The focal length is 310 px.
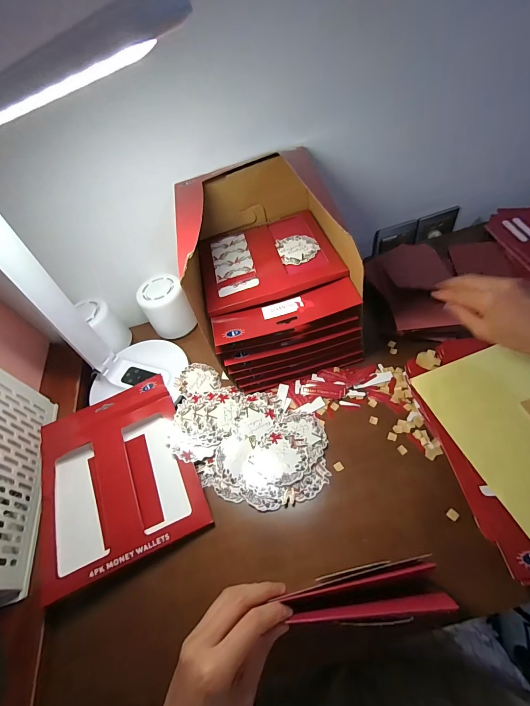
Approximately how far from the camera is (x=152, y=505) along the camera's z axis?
15.50 inches

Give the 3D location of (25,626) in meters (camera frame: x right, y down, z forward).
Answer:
(-0.262, 0.299, 0.341)

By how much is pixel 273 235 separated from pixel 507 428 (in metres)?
0.404

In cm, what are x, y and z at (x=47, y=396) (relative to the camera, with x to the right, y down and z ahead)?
(-35.5, 7.1, 50.9)

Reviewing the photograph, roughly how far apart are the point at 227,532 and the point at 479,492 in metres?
0.288

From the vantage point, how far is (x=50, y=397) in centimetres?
51.1

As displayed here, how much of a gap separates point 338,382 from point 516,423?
0.708ft

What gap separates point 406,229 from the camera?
636 millimetres

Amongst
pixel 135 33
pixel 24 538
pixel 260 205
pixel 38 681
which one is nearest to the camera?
pixel 38 681

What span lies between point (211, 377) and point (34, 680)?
0.380 m

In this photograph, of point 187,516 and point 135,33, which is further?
point 135,33

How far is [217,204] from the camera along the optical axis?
0.478m

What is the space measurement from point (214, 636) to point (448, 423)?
0.327m

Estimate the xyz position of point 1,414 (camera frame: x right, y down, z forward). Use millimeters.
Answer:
(-342, 79, 405)

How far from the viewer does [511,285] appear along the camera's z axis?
0.330 m

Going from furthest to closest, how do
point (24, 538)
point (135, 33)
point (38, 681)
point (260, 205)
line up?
point (135, 33)
point (260, 205)
point (24, 538)
point (38, 681)

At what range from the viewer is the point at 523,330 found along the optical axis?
33.1 cm

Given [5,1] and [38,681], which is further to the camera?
[5,1]

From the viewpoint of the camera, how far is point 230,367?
0.441 meters

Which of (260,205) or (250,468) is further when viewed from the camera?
(260,205)

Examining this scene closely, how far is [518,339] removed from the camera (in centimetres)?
33.6

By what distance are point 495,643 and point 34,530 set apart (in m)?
0.661

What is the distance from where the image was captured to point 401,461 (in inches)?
15.49
